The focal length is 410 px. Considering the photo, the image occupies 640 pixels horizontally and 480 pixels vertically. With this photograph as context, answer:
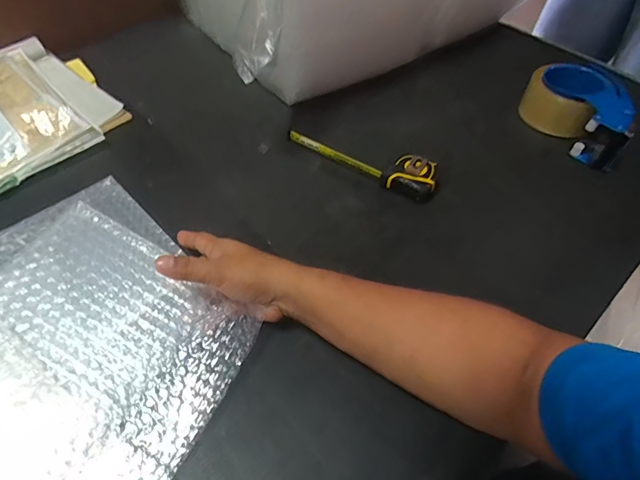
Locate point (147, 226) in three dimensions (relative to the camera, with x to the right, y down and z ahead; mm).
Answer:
(-183, -14, 425)

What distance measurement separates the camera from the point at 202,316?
1.208 ft

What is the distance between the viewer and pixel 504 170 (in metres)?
0.542

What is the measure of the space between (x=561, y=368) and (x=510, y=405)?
0.148 feet

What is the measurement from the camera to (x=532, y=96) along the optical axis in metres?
0.582

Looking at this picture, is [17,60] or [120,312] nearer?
[120,312]

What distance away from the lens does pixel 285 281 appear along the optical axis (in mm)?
336

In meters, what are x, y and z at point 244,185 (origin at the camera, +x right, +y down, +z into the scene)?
(-0.094, -0.068, 0.500)

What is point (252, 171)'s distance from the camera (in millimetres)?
510

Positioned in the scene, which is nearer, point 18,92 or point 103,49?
point 18,92

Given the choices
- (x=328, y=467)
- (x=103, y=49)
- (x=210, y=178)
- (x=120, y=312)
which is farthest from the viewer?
(x=103, y=49)

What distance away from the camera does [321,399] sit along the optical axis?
34.6 cm

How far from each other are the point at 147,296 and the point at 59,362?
0.085m

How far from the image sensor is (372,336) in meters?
0.326

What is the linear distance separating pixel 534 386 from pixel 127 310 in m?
0.334

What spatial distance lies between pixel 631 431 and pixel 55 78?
0.757 meters

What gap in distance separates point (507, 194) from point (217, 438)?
444 millimetres

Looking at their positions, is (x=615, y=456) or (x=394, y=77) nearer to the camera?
(x=615, y=456)

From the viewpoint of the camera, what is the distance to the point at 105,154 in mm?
512

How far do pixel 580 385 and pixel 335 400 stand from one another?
179 millimetres

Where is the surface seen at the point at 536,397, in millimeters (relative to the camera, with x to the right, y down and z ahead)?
(151, 110, 290)

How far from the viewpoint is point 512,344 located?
11.81 inches

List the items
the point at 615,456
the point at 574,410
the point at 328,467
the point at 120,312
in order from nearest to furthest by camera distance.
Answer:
the point at 615,456 < the point at 574,410 < the point at 328,467 < the point at 120,312
